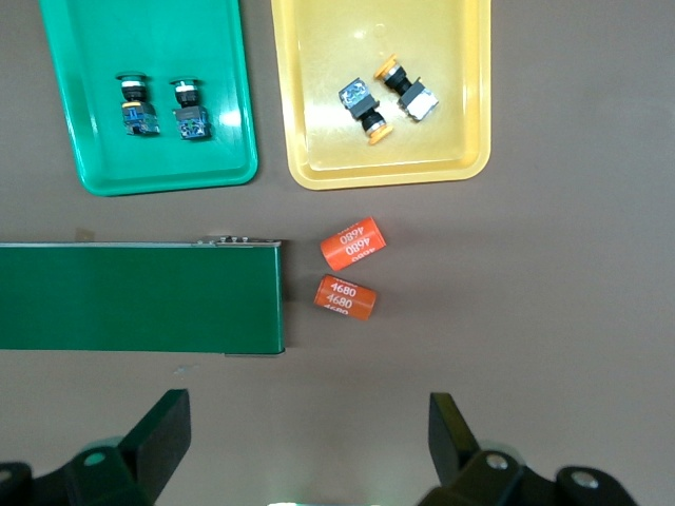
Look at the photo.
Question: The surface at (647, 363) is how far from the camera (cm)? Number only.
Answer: 60.6

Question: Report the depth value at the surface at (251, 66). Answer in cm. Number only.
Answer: 54.0

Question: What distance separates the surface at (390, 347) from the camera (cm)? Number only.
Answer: 62.1

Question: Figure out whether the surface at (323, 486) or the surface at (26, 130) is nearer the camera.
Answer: surface at (26, 130)

